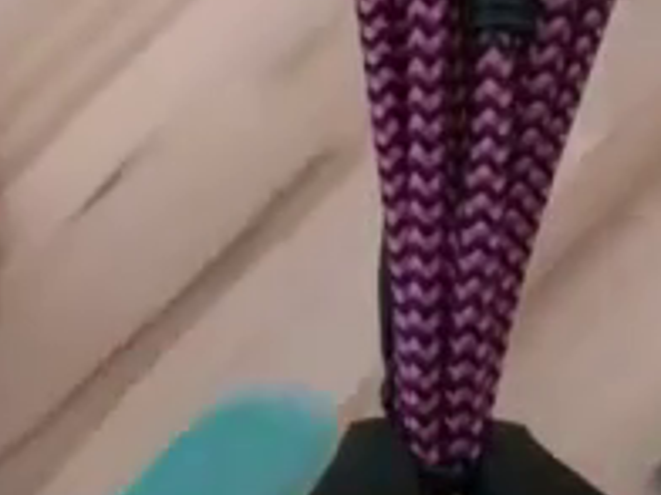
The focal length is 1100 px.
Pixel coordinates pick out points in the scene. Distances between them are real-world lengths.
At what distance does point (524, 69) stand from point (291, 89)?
0.712ft

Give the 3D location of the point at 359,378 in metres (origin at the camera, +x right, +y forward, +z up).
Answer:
(0.007, 0.283, -0.034)

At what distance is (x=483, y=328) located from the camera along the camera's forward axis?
9.6 centimetres

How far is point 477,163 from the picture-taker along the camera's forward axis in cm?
9.3

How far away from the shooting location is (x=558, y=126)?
0.310 ft

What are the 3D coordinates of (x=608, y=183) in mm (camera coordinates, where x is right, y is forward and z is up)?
(72, 283, 16)

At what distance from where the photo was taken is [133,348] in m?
0.297

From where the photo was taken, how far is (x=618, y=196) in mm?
282

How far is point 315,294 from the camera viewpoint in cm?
29.0

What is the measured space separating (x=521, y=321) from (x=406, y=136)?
191 mm

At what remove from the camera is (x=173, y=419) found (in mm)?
290

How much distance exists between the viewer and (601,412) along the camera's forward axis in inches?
10.63

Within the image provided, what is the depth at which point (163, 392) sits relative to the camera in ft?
0.958

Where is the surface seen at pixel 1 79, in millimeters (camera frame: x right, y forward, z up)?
(-96, 323, 49)

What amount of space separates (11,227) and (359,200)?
0.100 metres

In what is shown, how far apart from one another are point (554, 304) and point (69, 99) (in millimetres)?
149
